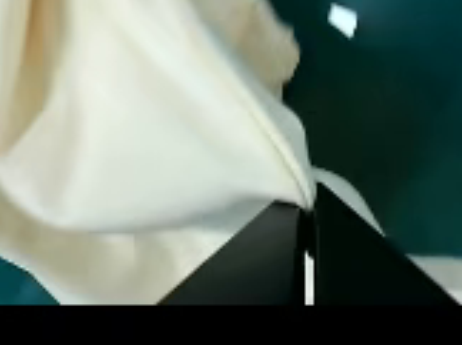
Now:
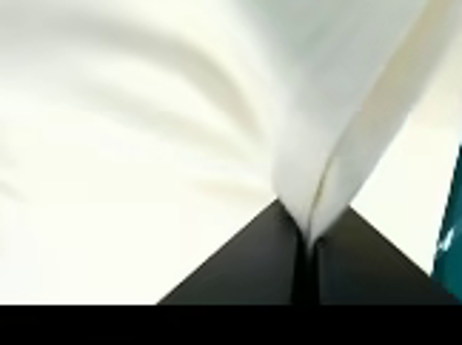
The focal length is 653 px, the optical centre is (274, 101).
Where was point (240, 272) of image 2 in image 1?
on the gripper
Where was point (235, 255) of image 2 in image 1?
on the gripper
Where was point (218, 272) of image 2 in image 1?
on the gripper
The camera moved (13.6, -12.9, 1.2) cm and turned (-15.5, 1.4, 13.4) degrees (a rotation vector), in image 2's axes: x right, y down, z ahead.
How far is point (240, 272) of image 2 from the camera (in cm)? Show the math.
Match in image 1: it moves with the camera, so can't triangulate
Estimated depth ≈ 11.6 cm
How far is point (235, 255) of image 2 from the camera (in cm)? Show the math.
Match in image 1: it moves with the camera, so can't triangulate
Estimated depth ≈ 12.3 cm
